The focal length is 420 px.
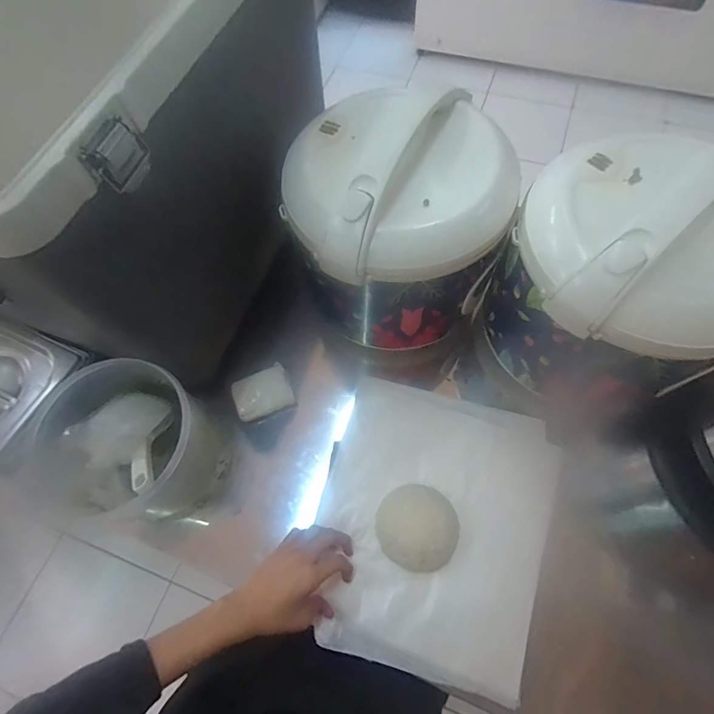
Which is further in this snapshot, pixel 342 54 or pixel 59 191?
pixel 342 54

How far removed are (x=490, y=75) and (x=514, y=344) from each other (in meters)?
2.131

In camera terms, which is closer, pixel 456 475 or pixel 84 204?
pixel 84 204

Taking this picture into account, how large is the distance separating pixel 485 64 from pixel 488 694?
2541mm

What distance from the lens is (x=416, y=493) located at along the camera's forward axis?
0.495 meters

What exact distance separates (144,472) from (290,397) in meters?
0.197

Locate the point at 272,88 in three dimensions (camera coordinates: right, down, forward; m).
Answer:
(-0.098, -0.311, 0.483)

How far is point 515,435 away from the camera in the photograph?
0.522 metres

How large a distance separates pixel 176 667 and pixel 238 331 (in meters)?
0.384

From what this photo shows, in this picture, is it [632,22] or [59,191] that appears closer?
[59,191]

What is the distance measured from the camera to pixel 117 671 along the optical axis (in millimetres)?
359

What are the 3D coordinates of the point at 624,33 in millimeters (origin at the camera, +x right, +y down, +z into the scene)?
(1144, -1386, 1780)

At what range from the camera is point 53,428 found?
1.529 ft

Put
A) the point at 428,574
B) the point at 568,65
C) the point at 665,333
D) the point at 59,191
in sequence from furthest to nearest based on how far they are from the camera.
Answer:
the point at 568,65, the point at 428,574, the point at 665,333, the point at 59,191

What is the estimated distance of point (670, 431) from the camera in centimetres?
52.9

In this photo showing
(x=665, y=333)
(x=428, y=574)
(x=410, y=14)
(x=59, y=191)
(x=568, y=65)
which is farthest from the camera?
(x=410, y=14)

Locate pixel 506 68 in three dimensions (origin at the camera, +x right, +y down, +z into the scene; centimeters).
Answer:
(75.0, -144.9, 209.3)

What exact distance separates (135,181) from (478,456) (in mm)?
456

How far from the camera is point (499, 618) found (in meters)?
0.446

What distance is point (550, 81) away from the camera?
200.1 centimetres

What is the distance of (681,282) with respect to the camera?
1.171ft

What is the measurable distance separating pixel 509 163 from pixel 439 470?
35.2 cm

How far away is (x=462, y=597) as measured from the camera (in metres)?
0.458
